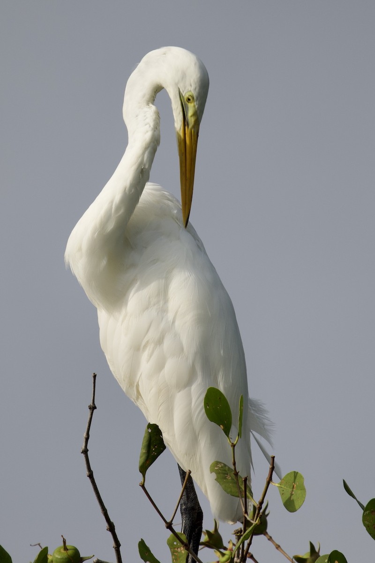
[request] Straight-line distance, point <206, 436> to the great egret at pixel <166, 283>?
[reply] Around 138 millimetres
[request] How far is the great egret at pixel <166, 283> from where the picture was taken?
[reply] Around 829 millimetres
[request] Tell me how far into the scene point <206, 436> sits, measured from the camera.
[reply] Around 828 millimetres
